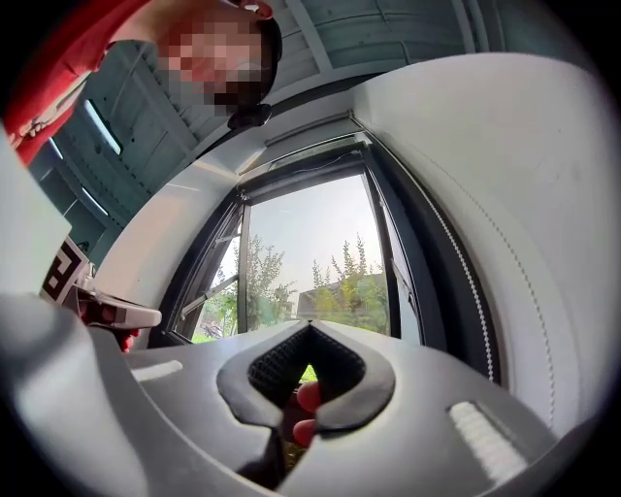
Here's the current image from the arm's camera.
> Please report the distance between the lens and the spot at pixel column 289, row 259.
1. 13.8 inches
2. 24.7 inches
2
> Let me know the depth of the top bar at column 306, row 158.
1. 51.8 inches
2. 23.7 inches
2
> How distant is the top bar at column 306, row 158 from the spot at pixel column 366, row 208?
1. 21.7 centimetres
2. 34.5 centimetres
2
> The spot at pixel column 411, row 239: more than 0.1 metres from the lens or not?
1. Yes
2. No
1
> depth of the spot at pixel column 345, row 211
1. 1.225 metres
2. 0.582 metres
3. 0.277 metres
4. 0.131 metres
2
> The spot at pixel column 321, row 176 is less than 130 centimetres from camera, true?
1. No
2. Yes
2
